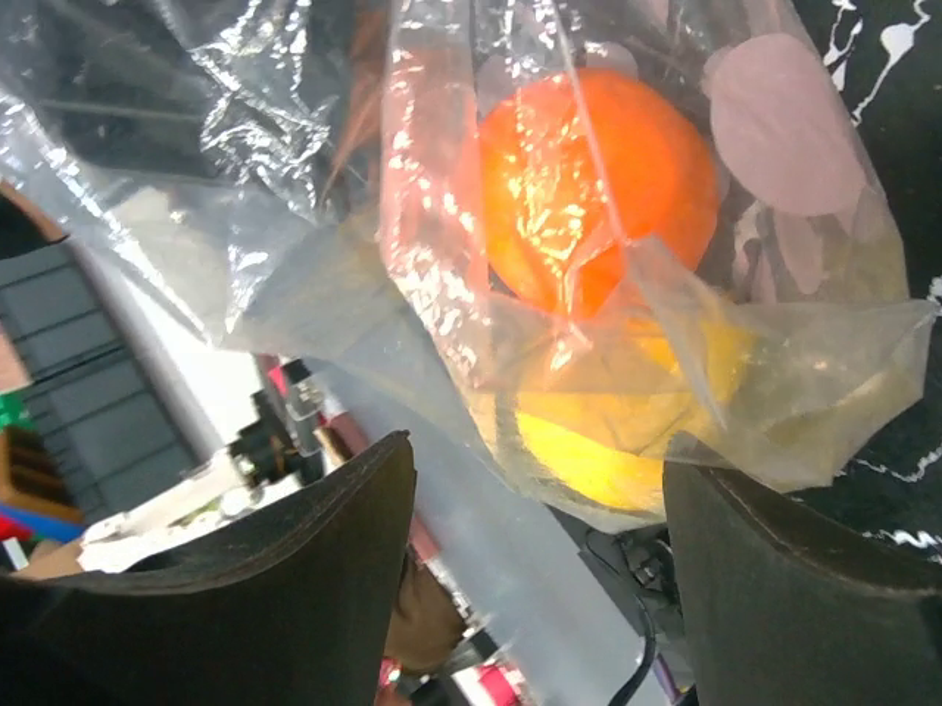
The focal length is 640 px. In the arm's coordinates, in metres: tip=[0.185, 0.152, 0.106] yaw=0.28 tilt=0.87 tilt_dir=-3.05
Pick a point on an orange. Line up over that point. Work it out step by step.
Orange: pixel (551, 224)
Where the gripper would land: (774, 285)
Gap right in the picture ≈ -0.004 m
Gap up in the picture ≈ 0.053 m
Picture right, in the arm's axes = (cos(yaw), sin(yaw)) = (cos(0.28), sin(0.28)) = (0.961, 0.276)
Picture up, in the arm's axes = (-sin(yaw), cos(yaw)) = (-0.276, 0.961)
Move = gap right · picture right + gap up · picture up = -0.004 · (0.961, 0.276) + 0.053 · (-0.276, 0.961) = (-0.018, 0.050) m
New position = tip + move = (0.185, 0.152) + (-0.018, 0.050) = (0.167, 0.202) m
Distance to move = √((-0.018)² + 0.050²) = 0.053 m
Lined up to begin with (within 0.02 m)? 0.053 ≥ 0.02, so no
